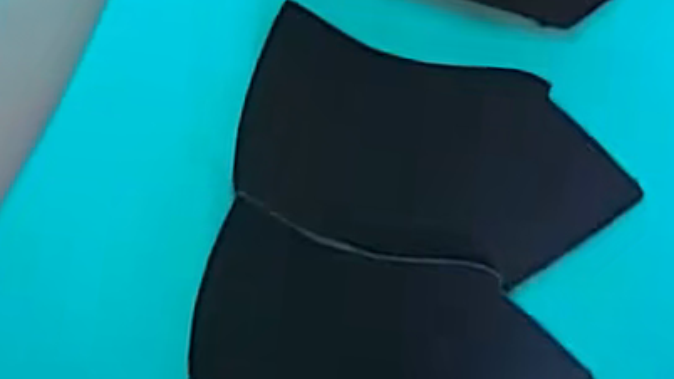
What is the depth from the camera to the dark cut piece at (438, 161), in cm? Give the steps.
Edges: (247, 87), (637, 203)
Actual size across the line of sight ~ 13.7 cm
Size in pixels = sqrt((637 - 247)**2 + (203 - 87)**2) = 407 px
Focal length ~ 1140 px
Distance from the camera = focal length * actual size / size in pixels = 1140 * 13.7 / 407 = 38.4 cm
